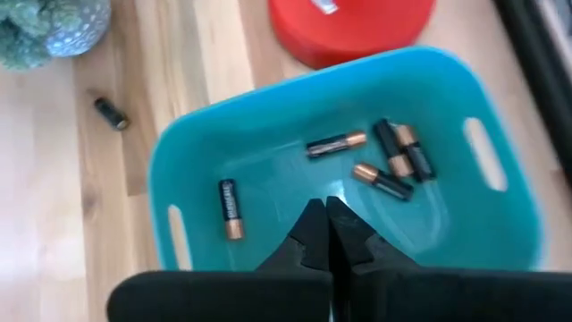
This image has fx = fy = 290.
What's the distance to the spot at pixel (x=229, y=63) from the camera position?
around 10.7in
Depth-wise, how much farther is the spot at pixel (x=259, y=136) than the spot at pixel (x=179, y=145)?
around 1.6in
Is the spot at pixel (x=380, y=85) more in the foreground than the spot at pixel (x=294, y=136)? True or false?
true
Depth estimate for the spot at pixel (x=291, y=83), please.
around 7.0in
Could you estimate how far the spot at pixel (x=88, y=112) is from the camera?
around 10.9in
